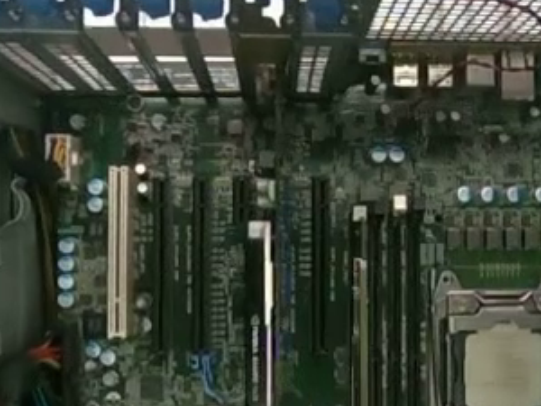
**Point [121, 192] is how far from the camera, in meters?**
0.361 meters

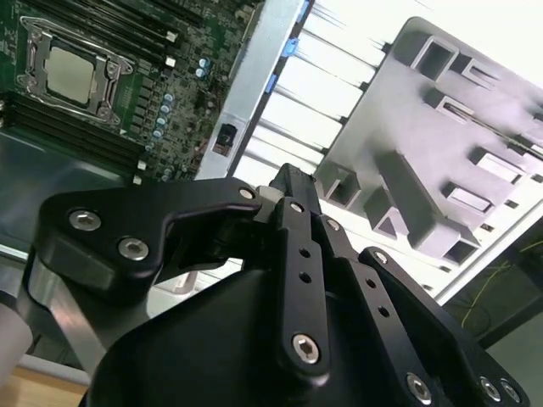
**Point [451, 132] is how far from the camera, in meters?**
0.352 meters

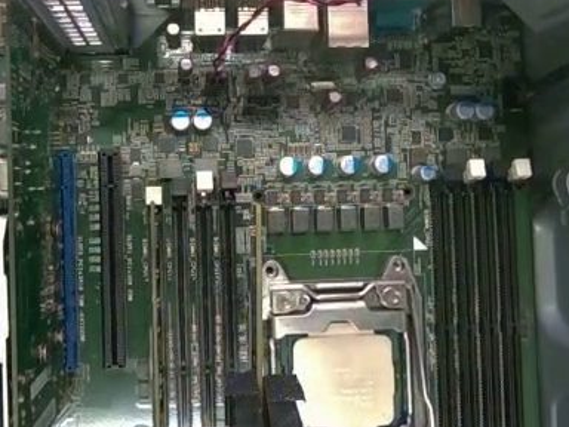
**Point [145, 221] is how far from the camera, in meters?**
0.248 meters

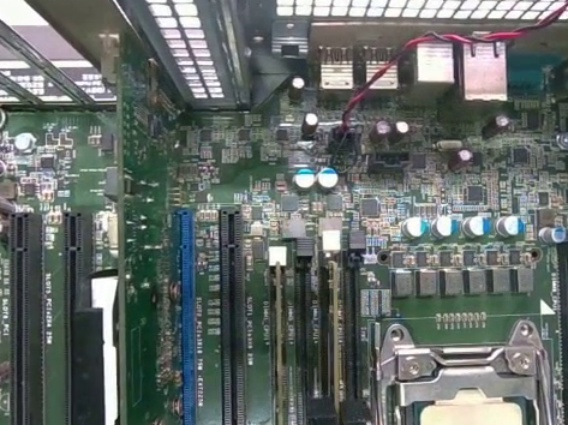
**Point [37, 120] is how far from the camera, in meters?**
0.202 meters

